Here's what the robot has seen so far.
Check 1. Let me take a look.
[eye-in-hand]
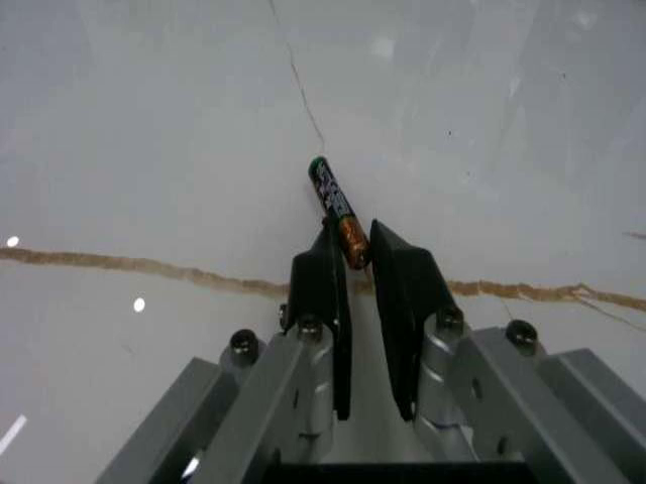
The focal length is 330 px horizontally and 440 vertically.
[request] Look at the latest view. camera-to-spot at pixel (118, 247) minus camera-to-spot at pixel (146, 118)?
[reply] -1.2 inches
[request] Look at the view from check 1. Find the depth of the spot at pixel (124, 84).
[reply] 6.9 inches
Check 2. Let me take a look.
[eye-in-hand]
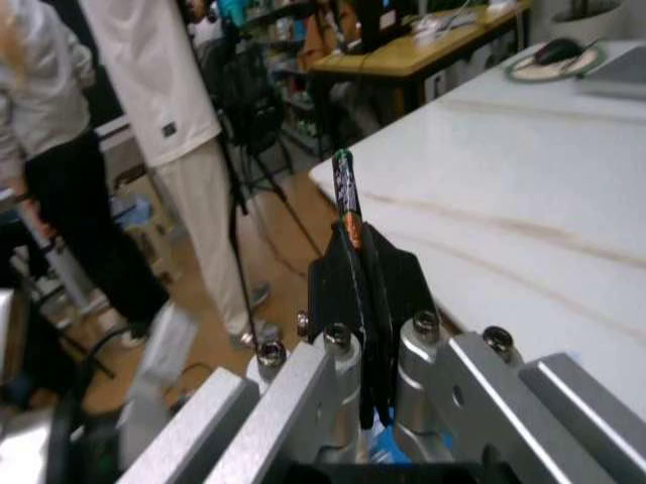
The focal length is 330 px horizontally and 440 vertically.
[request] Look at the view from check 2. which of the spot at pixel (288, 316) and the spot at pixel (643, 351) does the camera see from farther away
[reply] the spot at pixel (288, 316)
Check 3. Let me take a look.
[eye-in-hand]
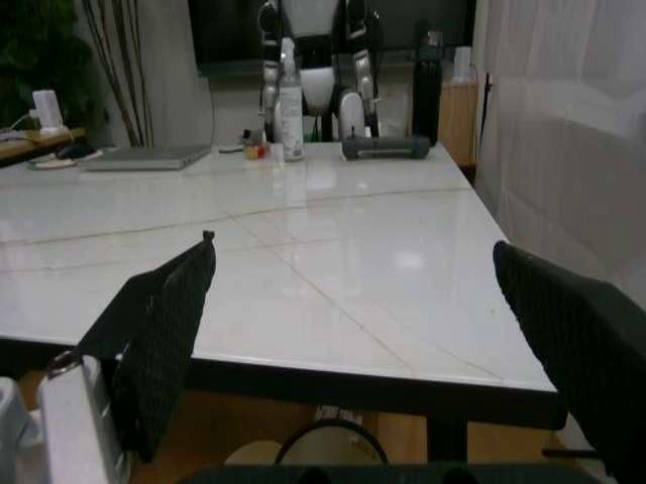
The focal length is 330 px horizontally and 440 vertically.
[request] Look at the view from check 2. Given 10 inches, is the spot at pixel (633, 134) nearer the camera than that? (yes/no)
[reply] no
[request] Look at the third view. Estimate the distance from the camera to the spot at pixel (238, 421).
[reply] 50.2 inches
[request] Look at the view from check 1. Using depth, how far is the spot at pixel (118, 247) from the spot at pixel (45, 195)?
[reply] 1.5 inches
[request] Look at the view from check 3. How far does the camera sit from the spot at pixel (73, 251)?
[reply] 19.8 inches
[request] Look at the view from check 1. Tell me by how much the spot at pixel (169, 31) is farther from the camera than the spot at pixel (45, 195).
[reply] 2.5 inches
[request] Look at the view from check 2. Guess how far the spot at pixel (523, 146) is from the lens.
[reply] 24.3 inches
